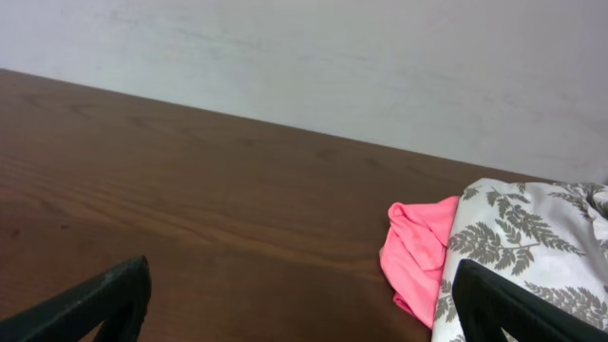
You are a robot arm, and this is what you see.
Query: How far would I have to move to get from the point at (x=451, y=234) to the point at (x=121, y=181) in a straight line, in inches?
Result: 15.5in
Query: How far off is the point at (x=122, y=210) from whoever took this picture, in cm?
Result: 34.5cm
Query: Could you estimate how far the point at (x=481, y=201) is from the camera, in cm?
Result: 33.4cm
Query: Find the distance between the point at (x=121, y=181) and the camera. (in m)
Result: 0.386m
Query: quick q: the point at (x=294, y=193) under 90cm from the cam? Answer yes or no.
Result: yes
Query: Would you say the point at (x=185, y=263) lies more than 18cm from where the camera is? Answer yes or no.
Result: yes
